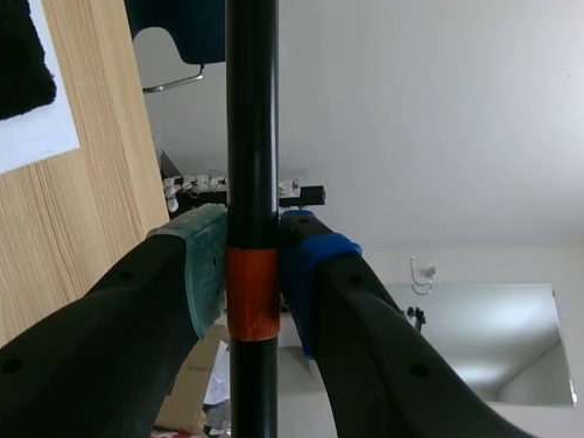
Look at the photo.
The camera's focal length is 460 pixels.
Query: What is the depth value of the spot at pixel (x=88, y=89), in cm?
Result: Maybe 50.5 cm.
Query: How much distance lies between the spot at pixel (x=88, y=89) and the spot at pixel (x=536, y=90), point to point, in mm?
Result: Roughly 1484 mm.
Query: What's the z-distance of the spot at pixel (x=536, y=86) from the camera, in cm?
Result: Depth: 149.5 cm.
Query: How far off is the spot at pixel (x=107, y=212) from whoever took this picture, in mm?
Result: Estimated at 536 mm.
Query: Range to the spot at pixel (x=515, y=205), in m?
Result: 2.097 m or so.
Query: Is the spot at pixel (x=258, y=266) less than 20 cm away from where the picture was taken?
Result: yep
